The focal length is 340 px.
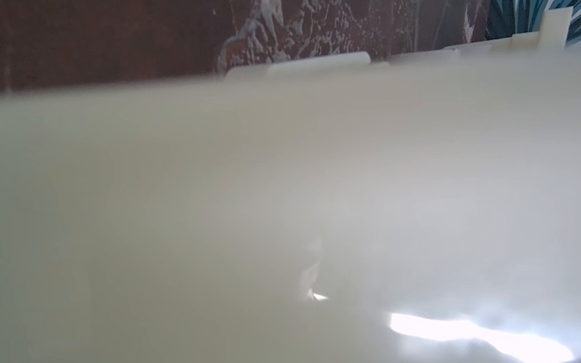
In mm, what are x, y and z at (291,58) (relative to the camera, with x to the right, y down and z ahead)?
(-1, -52, 164)

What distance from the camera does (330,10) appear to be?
7.39 inches

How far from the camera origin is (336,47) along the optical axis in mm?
199

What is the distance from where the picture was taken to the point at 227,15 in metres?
0.127

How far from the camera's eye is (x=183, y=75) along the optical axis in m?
0.112

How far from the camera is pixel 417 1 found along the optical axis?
29.9 centimetres

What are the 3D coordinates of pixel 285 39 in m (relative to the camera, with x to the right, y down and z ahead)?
(-0.004, -0.058, 0.158)

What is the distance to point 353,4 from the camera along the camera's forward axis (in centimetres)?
20.8

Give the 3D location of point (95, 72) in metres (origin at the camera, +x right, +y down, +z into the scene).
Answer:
(-0.053, -0.027, 0.086)

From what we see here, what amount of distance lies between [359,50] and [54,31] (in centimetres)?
18.0

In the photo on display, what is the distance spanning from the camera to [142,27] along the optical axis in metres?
0.098

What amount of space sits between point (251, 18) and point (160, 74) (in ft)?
0.163

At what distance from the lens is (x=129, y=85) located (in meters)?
0.095

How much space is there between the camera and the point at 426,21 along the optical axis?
12.84 inches
